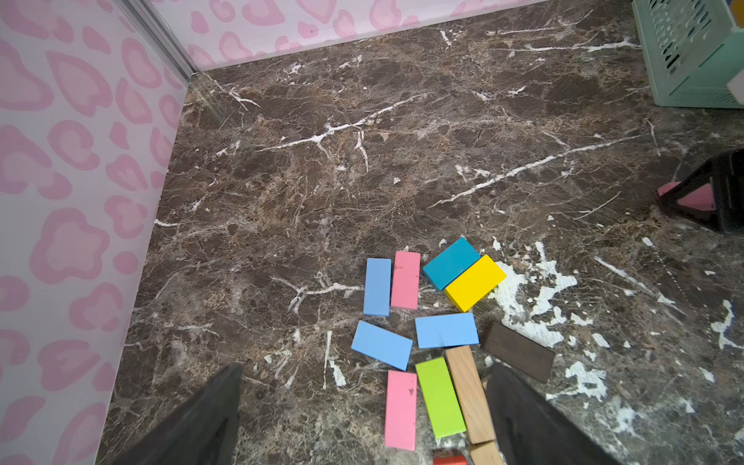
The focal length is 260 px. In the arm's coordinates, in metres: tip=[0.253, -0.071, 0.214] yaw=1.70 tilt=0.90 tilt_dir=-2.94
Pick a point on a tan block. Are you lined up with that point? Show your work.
Tan block: at (468, 393)
Spot straight below the gripper: (381, 365)
Error right in the image ≈ 0.082 m
Error up in the image ≈ -0.023 m
Image right, in the arm's axes = (cos(yaw), sin(yaw)) = (cos(1.70), sin(1.70)) = (-0.129, 0.992)
Image up, in the arm's axes = (-sin(yaw), cos(yaw)) = (-0.992, -0.129)
Move = error right × image right + error up × image up = 0.082 × (-0.129, 0.992) + (-0.023) × (-0.992, -0.129) = (0.012, 0.084) m
New position = tip + move = (0.253, -0.071) + (0.012, 0.084) = (0.265, 0.013) m
Distance to move = √(0.012² + 0.084²) = 0.085 m
Lined up (within 0.02 m)? 0.085 ≥ 0.02, so no
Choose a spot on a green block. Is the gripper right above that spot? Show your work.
Green block: at (440, 398)
Spot straight below the gripper: (381, 365)
Error right in the image ≈ 0.055 m
Error up in the image ≈ -0.026 m
Image right, in the arm's axes = (cos(yaw), sin(yaw)) = (cos(1.70), sin(1.70)) = (-0.129, 0.992)
Image up, in the arm's axes = (-sin(yaw), cos(yaw)) = (-0.992, -0.129)
Move = error right × image right + error up × image up = 0.055 × (-0.129, 0.992) + (-0.026) × (-0.992, -0.129) = (0.019, 0.058) m
New position = tip + move = (0.253, -0.071) + (0.019, 0.058) = (0.272, -0.013) m
Distance to move = √(0.019² + 0.058²) = 0.061 m
Lined up (within 0.02 m)? 0.061 ≥ 0.02, so no
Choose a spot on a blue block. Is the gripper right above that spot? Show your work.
Blue block: at (377, 286)
Spot straight below the gripper: (381, 365)
Error right in the image ≈ -0.002 m
Error up in the image ≈ 0.076 m
Image right, in the arm's axes = (cos(yaw), sin(yaw)) = (cos(1.70), sin(1.70)) = (-0.129, 0.992)
Image up, in the arm's axes = (-sin(yaw), cos(yaw)) = (-0.992, -0.129)
Move = error right × image right + error up × image up = -0.002 × (-0.129, 0.992) + 0.076 × (-0.992, -0.129) = (-0.075, -0.012) m
New position = tip + move = (0.253, -0.071) + (-0.075, -0.012) = (0.178, -0.083) m
Distance to move = √((-0.075)² + (-0.012)²) = 0.076 m
Lined up (within 0.02 m)? 0.076 ≥ 0.02, so no
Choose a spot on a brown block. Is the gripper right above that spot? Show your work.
Brown block: at (518, 351)
Spot straight below the gripper: (381, 365)
Error right in the image ≈ 0.135 m
Error up in the image ≈ 0.011 m
Image right, in the arm's axes = (cos(yaw), sin(yaw)) = (cos(1.70), sin(1.70)) = (-0.129, 0.992)
Image up, in the arm's axes = (-sin(yaw), cos(yaw)) = (-0.992, -0.129)
Move = error right × image right + error up × image up = 0.135 × (-0.129, 0.992) + 0.011 × (-0.992, -0.129) = (-0.028, 0.133) m
New position = tip + move = (0.253, -0.071) + (-0.028, 0.133) = (0.225, 0.062) m
Distance to move = √((-0.028)² + 0.133²) = 0.136 m
Lined up (within 0.02 m)? 0.136 ≥ 0.02, so no
